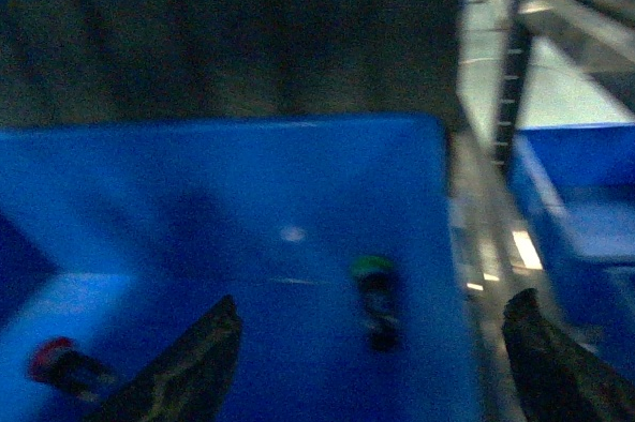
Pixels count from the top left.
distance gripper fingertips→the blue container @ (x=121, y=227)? That's about 38.2 cm.
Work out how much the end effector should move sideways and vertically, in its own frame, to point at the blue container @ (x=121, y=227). It's 21.5 cm to the left and 15.2 cm down.
